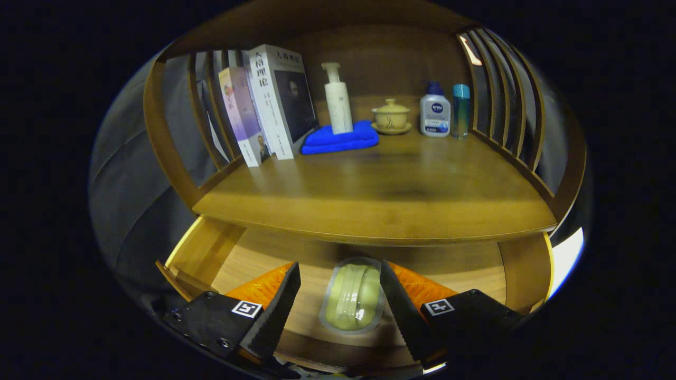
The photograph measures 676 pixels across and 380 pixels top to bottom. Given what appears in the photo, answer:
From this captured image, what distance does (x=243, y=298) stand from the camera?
73 millimetres

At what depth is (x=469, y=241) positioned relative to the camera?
4.40 inches

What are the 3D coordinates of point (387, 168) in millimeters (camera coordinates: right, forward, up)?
(59, 216, 42)

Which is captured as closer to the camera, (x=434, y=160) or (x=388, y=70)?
(x=434, y=160)

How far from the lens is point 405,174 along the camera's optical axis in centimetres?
20.0

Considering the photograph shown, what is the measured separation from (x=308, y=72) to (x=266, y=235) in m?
0.442

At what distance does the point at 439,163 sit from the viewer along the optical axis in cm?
21.1

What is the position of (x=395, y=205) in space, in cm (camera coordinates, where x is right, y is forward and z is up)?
(5.1, 15.8, -0.9)

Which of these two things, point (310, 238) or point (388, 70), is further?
point (388, 70)

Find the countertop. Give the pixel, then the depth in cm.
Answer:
(369, 195), 17.6 cm

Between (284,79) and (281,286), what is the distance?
1.113ft

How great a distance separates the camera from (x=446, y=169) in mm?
196

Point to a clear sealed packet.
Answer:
(353, 296)

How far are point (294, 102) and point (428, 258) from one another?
37.9cm

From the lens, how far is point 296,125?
0.288m

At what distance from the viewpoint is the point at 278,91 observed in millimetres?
218

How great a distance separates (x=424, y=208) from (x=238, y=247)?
320 mm

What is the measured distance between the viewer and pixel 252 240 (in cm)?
29.1

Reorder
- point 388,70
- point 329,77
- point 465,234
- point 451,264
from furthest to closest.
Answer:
1. point 388,70
2. point 329,77
3. point 451,264
4. point 465,234
